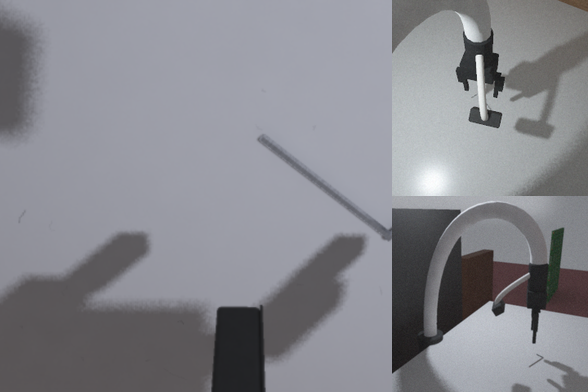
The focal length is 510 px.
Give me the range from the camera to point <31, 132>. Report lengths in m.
That's 0.202 meters.
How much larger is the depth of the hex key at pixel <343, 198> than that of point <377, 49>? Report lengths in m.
Looks like 0.031 meters.
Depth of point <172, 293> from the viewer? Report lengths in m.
0.243 meters, roughly.
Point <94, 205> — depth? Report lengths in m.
About 0.219 meters from the camera.
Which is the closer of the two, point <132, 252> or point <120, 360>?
Point <132, 252> is in front.
